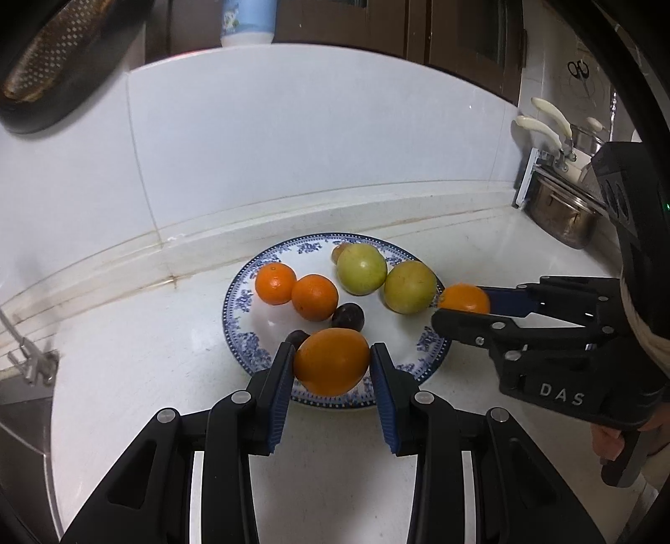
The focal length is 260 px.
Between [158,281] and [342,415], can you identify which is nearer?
[342,415]

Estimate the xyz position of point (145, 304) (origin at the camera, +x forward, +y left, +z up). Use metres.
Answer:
(0.238, 0.213, -0.023)

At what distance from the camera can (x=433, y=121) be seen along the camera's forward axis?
299mm

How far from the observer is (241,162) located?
0.240 m

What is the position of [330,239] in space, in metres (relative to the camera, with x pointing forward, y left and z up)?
(0.314, 0.002, 0.054)

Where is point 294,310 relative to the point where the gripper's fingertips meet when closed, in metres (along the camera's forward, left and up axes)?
(0.108, 0.035, 0.010)

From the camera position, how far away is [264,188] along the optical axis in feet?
0.893

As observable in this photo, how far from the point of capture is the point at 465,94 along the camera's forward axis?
28.2cm

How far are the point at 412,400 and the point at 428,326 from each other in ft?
0.527

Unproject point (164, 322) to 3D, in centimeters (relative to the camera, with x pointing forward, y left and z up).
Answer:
(22.1, 17.2, -4.0)

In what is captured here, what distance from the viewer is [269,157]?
25.1cm

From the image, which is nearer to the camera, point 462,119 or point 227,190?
point 227,190

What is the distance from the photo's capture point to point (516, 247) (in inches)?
14.26

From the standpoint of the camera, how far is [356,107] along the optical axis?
0.817ft

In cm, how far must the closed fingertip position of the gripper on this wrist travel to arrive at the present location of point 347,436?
7.7

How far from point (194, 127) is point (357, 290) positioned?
230mm

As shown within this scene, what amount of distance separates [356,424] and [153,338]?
203mm

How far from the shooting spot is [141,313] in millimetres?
227

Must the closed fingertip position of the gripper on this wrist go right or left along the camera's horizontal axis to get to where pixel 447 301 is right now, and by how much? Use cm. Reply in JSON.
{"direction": "right", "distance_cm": 7.1}

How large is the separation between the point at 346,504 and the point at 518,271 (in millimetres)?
364

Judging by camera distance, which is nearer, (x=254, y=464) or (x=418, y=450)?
(x=418, y=450)

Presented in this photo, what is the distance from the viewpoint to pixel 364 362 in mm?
110

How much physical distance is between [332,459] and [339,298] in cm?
15.1

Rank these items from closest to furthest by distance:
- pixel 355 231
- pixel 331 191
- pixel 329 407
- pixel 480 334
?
pixel 480 334 < pixel 329 407 < pixel 331 191 < pixel 355 231

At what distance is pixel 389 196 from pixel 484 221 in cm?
21.8

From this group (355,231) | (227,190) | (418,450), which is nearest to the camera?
(418,450)

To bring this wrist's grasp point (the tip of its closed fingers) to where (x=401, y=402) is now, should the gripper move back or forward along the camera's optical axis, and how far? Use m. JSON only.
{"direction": "back", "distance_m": 0.058}
